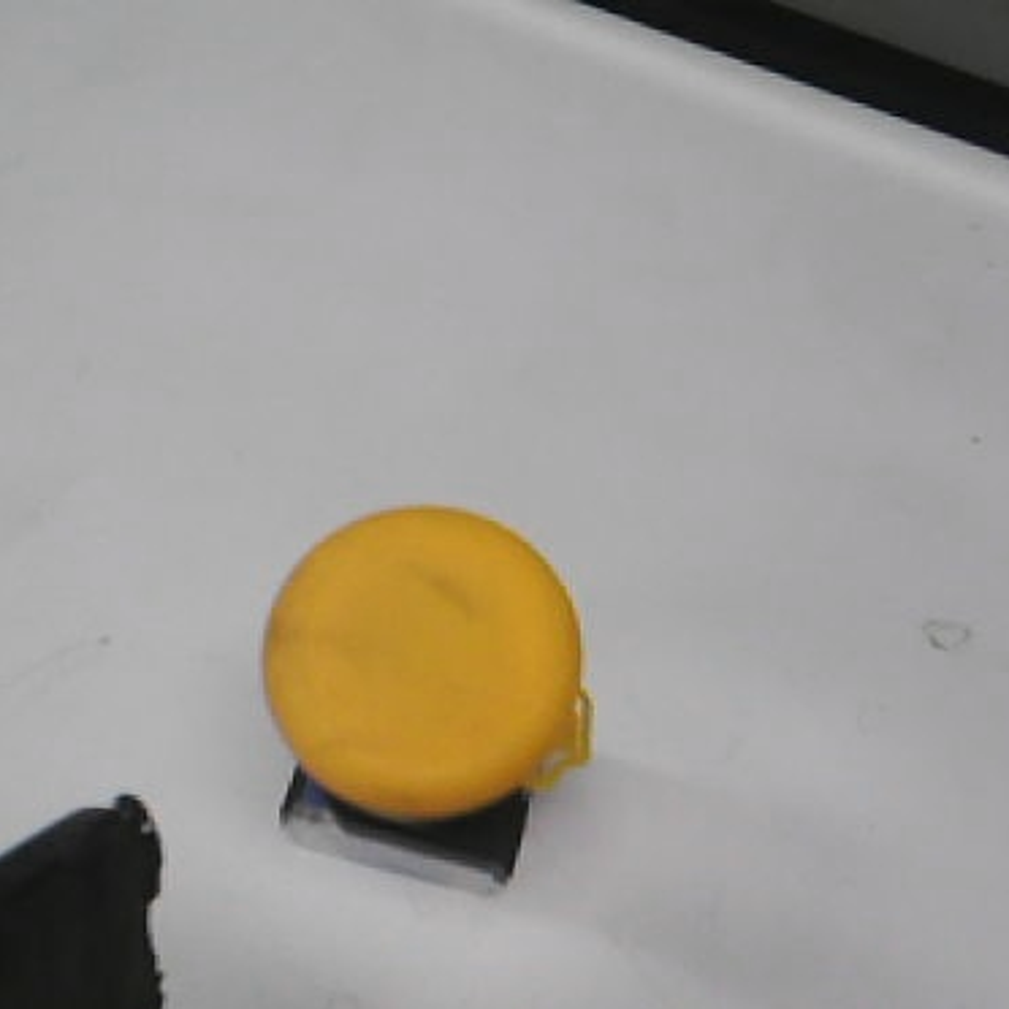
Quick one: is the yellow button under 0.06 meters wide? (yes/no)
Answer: Yes
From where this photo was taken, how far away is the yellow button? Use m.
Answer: 0.157
